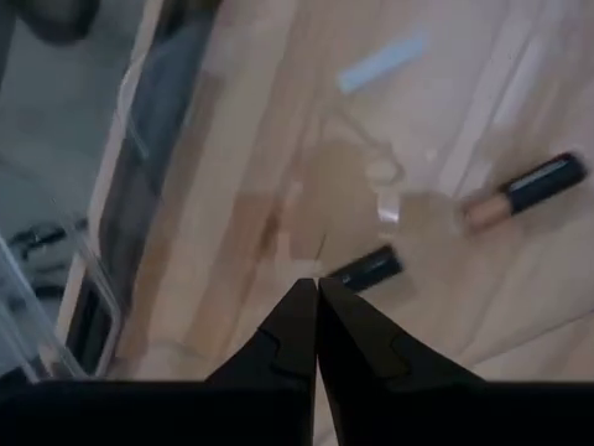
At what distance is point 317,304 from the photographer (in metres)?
0.089

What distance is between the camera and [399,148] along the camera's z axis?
0.628ft

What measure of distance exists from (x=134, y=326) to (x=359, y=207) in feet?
0.472

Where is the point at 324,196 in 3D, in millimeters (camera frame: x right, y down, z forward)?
(13, -13, 200)

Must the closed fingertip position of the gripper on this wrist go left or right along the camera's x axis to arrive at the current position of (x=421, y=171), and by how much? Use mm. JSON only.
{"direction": "right", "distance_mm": 54}

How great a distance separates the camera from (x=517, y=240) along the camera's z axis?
0.187 meters

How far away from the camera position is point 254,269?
0.690 ft

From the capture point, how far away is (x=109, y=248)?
0.665 ft

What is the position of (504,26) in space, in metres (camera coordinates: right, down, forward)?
(0.090, -0.085, 0.178)

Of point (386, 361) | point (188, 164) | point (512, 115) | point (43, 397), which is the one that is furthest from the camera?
point (188, 164)

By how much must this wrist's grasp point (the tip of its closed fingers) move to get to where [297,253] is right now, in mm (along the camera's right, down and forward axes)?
(-4, -5, 96)

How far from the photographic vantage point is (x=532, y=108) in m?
0.180

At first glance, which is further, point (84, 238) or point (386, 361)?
point (84, 238)

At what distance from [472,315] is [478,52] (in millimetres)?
120

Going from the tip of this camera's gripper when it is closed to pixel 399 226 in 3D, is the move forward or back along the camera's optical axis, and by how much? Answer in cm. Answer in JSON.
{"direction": "forward", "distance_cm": 8.6}

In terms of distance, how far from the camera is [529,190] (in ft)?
0.601

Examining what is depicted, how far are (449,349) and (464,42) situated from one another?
143 millimetres

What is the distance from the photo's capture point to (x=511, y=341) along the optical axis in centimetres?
19.3

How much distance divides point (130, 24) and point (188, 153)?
7.0cm

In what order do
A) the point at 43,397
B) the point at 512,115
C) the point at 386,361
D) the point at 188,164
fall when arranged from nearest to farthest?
1. the point at 43,397
2. the point at 386,361
3. the point at 512,115
4. the point at 188,164

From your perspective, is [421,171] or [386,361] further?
[421,171]

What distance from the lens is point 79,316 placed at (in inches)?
8.33

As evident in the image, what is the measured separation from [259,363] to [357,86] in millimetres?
160

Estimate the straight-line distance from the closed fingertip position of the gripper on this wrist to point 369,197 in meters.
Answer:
0.097

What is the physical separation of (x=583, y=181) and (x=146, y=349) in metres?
0.235

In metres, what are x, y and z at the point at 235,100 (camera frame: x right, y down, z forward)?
(-0.031, -0.062, 0.201)

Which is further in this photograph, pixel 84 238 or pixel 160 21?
pixel 84 238
